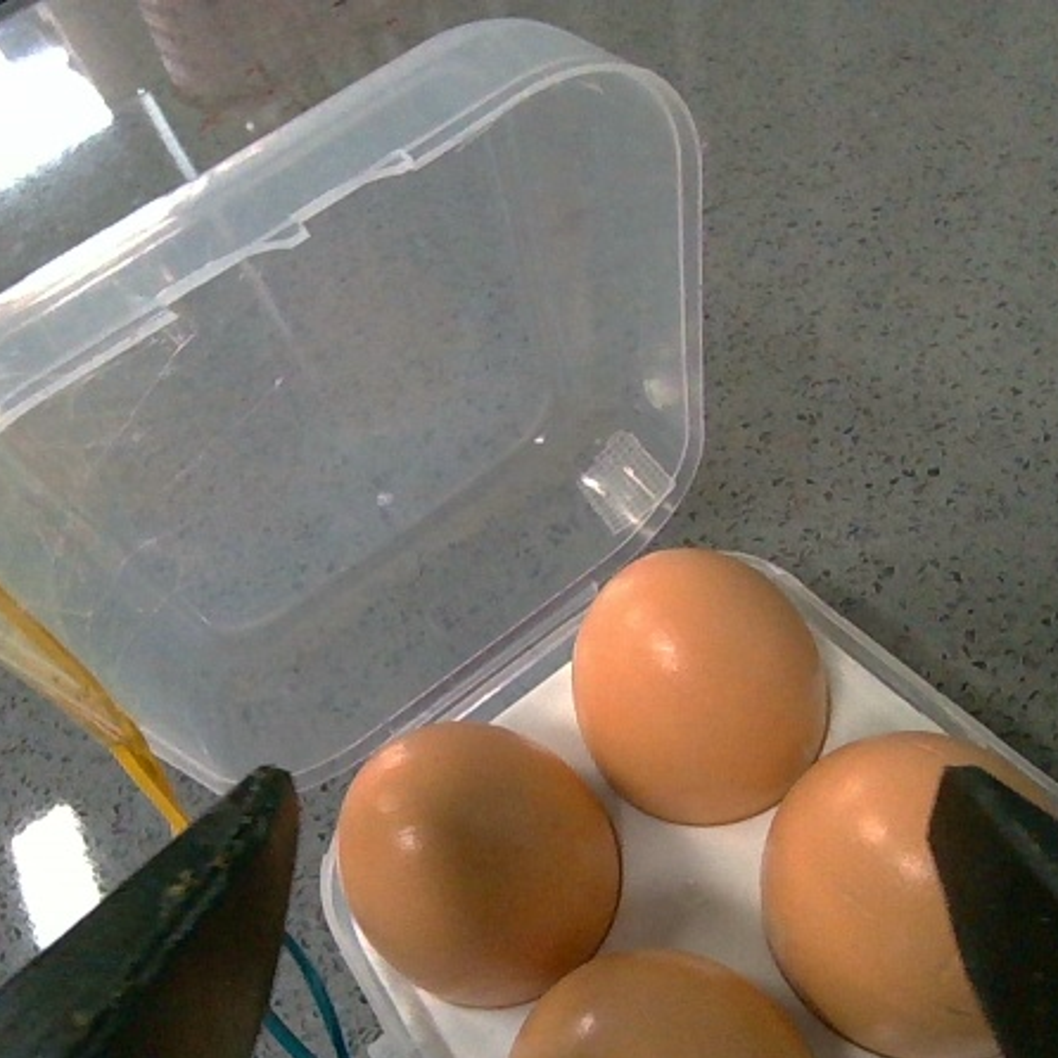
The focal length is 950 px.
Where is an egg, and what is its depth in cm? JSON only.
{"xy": [475, 843], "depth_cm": 12.8}
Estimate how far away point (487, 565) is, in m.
0.24
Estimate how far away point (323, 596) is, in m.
0.25
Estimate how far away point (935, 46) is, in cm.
32.7
